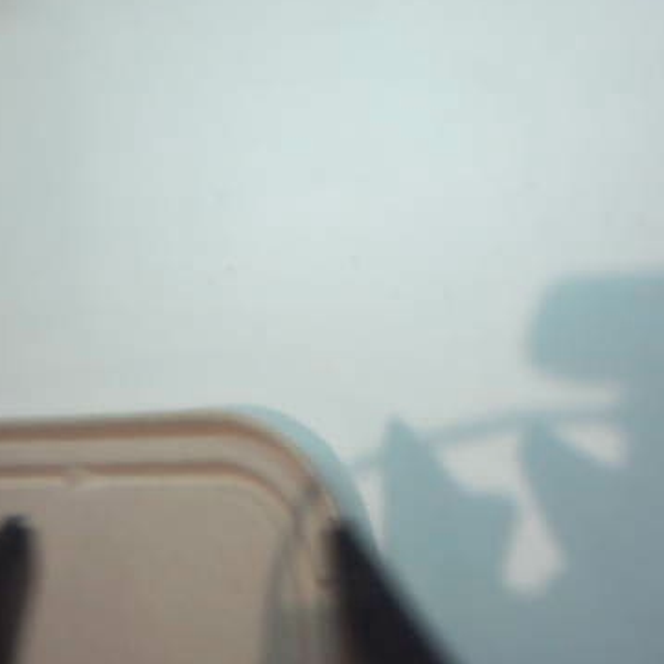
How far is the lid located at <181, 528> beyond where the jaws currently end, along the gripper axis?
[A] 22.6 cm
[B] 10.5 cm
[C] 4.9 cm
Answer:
[B] 10.5 cm
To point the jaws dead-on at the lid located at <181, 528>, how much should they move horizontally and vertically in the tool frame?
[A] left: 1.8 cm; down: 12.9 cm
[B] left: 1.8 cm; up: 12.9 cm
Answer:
[A] left: 1.8 cm; down: 12.9 cm
